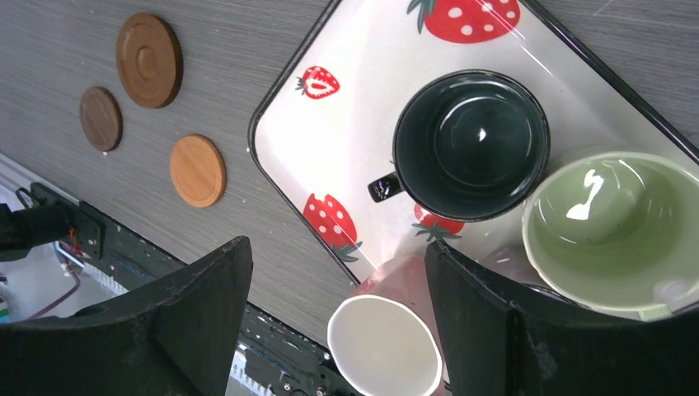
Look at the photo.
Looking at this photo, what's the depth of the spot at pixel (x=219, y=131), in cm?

41.5 cm

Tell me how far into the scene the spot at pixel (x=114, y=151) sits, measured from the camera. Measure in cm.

51.3 cm

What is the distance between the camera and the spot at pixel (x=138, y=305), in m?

0.078 m

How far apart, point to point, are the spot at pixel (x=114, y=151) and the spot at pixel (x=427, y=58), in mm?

461 mm

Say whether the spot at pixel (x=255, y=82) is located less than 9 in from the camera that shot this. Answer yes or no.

No

